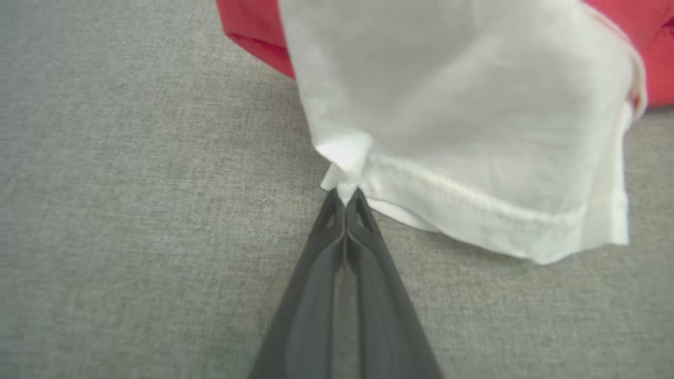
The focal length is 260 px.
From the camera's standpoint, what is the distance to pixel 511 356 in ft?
0.274

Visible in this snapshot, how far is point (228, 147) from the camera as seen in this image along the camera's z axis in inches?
4.02

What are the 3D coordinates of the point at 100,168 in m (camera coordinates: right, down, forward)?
(-0.091, -0.005, 0.095)

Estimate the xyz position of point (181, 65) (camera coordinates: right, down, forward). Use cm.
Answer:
(-7.3, -5.5, 11.8)

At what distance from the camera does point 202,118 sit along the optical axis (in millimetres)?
106

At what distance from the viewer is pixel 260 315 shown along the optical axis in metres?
0.082

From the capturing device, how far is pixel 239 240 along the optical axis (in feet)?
0.293

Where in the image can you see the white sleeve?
(463, 115)

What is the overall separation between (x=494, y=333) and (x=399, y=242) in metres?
0.043

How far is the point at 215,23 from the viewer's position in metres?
0.132

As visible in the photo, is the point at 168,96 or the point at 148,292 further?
the point at 168,96

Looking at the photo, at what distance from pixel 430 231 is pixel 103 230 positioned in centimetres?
11.6

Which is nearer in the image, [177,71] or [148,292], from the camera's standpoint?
[148,292]

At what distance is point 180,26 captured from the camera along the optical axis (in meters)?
0.131

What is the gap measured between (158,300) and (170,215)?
0.092ft

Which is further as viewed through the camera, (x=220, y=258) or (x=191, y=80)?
(x=191, y=80)

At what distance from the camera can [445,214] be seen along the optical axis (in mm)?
88
